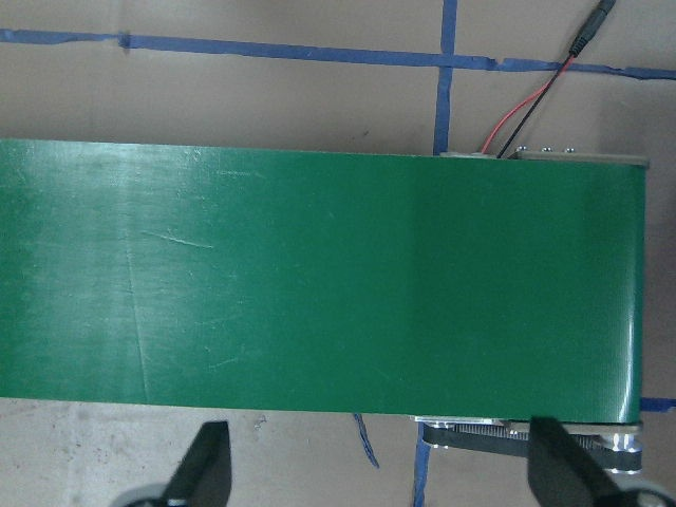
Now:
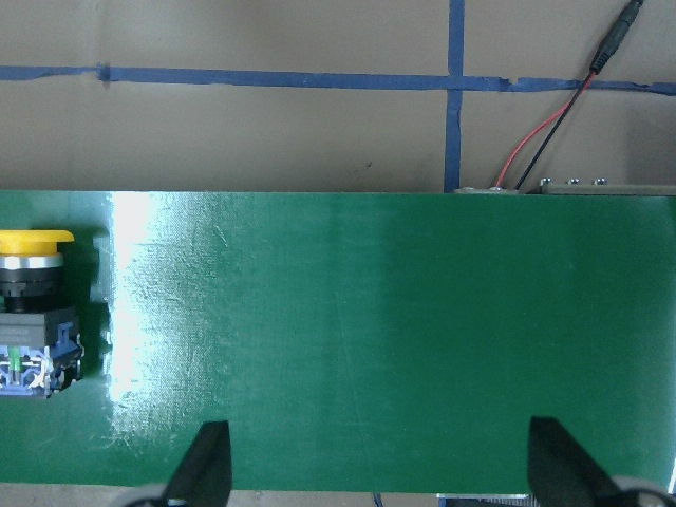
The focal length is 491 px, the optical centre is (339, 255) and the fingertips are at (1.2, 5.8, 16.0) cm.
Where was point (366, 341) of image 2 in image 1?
[366, 284]
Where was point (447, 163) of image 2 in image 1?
[437, 133]
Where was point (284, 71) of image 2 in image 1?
[290, 44]
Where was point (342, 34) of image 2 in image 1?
[345, 11]
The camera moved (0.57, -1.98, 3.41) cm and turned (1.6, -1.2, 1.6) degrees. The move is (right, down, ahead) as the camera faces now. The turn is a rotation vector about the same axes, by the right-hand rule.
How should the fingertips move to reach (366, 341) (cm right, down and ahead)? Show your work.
In image 1: (366, 284)
Lens distortion: small
Corrected for the turn = (366, 284) rotated by (-1.6, 1.2, -1.6) degrees = (377, 297)
Shift in y = 297 − 341 = -44 px
Pixels from centre = 297 − 255 = 42 px
Depth = (focal length × move down − pixels from centre × move ahead) / shift = (491 × (-1.98) − 42 × 3.41) / (-44) = (-972.18 − 143.22) / (-44) = -1115.4 / (-44) = 25.4 cm
Right of the camera = (x − centre x) × depth / focal length = (366 − 339) × 25.4 / 491 = 1.4 cm
Down from the camera = (y − centre y) × depth / focal length = (341 − 255) × 25.4 / 491 = 4.4 cm
Offset = (right, down, depth) − fingertips = (1.4, 4.4, 25.4) − (1.2, 5.8, 16.0) = (0.2, -1.4, 9.4) cm
Between the fingers? no
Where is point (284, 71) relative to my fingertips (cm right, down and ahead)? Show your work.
In image 1: (290, 44)
Lens distortion: small, but the shift is too small to rely on once the turn is undone
Depth by eye ≈ 32.8 cm
Right of the camera = (x − centre x) × depth / focal length = (284 − 339) × 32.8 / 491 = -3.7 cm
Down from the camera = (y − centre y) × depth / focal length = (71 − 255) × 32.8 / 491 = -12.3 cm
Offset = (right, down, depth) − fingertips = (-3.7, -12.3, 32.8) − (1.2, 5.8, 16.0) = (-4.9, -18.1, 16.8) cm
Between the fingers? no
